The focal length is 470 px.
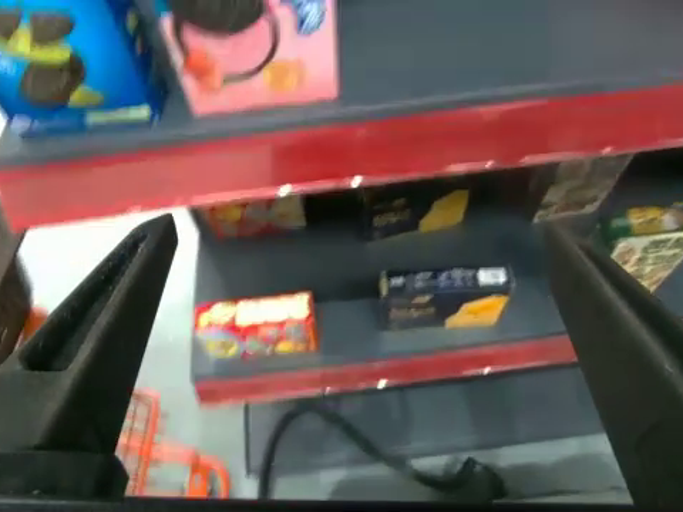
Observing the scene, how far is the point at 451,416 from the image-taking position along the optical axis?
901 mm

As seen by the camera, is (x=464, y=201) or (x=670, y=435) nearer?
(x=670, y=435)

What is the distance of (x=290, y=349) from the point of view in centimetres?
56.6

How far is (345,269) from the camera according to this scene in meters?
0.652

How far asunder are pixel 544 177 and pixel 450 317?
0.799 ft

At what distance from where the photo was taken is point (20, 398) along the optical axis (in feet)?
0.231

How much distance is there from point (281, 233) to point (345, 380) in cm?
22.9

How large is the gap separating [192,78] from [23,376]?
0.626 feet

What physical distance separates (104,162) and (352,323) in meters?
0.419

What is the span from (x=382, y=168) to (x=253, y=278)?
41.9 centimetres

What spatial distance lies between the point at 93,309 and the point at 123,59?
0.551 ft

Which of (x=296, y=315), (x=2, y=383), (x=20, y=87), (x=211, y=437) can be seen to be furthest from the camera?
(x=211, y=437)

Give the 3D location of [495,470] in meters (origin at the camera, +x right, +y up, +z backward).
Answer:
(0.300, -0.417, -0.920)

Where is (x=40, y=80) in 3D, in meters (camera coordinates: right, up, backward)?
(-0.144, 0.084, -0.219)

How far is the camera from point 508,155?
0.270m

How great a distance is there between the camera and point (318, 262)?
659 mm

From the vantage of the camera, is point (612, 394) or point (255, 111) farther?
point (255, 111)

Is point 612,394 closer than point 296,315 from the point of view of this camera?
Yes

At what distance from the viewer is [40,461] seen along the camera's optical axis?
6.3 centimetres

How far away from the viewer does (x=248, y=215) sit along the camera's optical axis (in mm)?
640

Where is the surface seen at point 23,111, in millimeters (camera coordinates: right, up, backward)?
(-163, 74, -232)

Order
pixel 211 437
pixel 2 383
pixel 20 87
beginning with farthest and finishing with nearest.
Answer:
1. pixel 211 437
2. pixel 20 87
3. pixel 2 383

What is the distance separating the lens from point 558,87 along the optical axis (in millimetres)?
260
